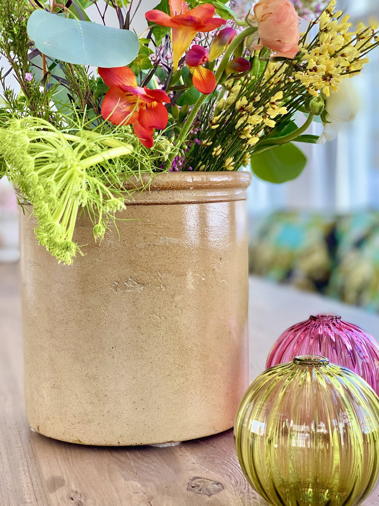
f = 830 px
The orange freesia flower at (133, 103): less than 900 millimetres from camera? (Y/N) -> Y
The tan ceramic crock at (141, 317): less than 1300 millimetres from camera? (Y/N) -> Y
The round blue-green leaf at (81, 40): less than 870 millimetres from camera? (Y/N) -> Y
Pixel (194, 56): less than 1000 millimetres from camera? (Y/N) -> Y
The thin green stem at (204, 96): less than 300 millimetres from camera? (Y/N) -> N
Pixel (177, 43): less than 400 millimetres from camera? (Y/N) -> N
